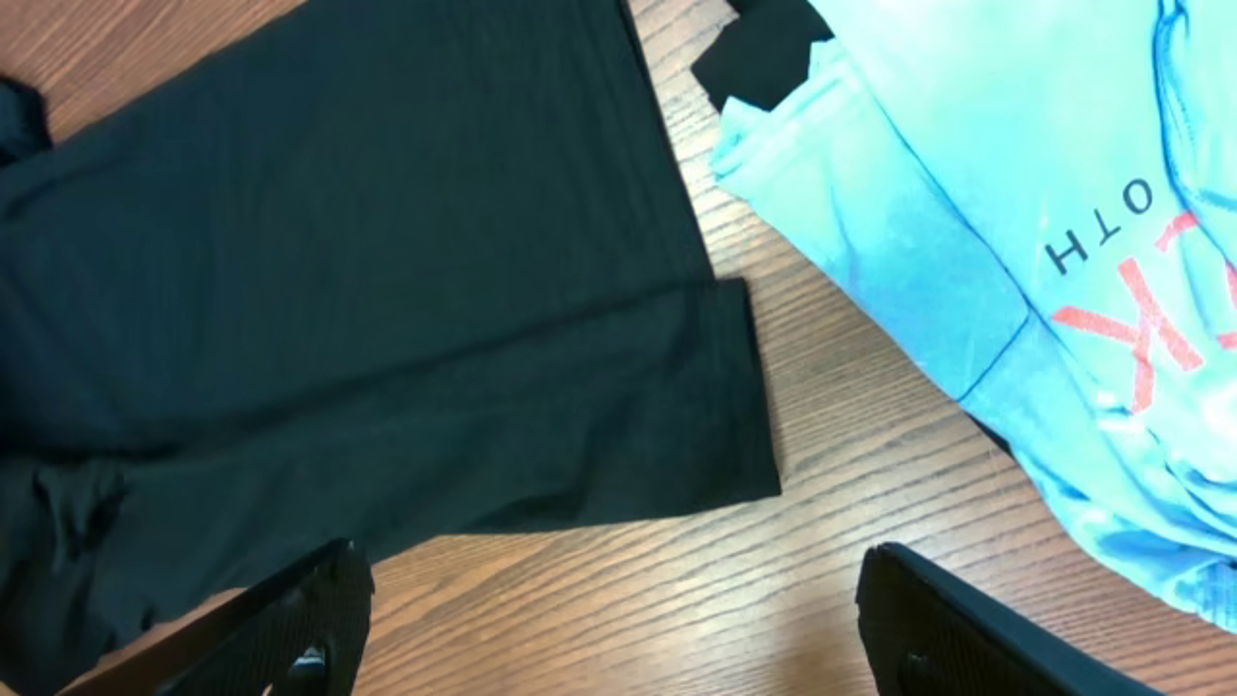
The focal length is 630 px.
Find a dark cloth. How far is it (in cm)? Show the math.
Location: (375, 329)
Edges: (252, 38), (391, 553)
Size in pixels = √((391 - 252)² + (553 - 38)²) = 533 px
True size ≈ 30.4 cm
Depth = focal length · true size / size in pixels = 630 · 30.4 / 533 = 35.9 cm
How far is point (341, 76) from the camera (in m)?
0.333
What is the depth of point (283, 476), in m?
0.386
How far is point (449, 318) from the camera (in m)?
0.347
